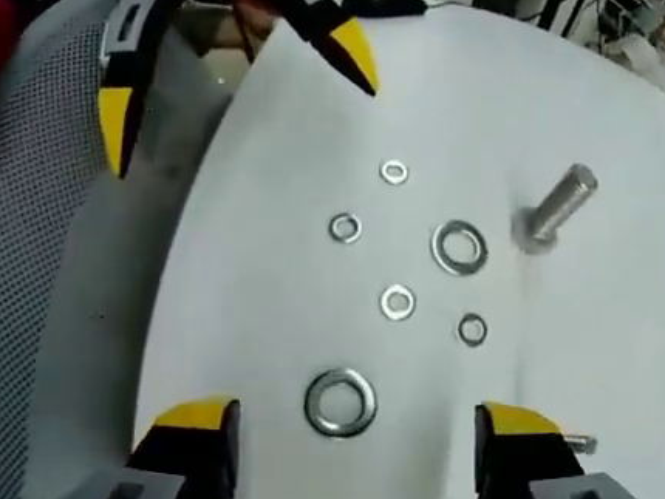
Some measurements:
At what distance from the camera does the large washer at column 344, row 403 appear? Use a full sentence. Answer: The range from the camera to the large washer at column 344, row 403 is 0.152 m.
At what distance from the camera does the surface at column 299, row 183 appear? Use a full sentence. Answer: The range from the camera to the surface at column 299, row 183 is 0.211 m.
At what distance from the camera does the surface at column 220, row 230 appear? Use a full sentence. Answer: The range from the camera to the surface at column 220, row 230 is 0.197 m.
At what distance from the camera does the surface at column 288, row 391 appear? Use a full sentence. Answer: The range from the camera to the surface at column 288, row 391 is 0.155 m.
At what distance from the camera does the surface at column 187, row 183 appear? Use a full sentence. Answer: The range from the camera to the surface at column 187, row 183 is 0.228 m.
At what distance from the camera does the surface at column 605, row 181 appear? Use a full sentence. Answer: The range from the camera to the surface at column 605, row 181 is 0.216 m.
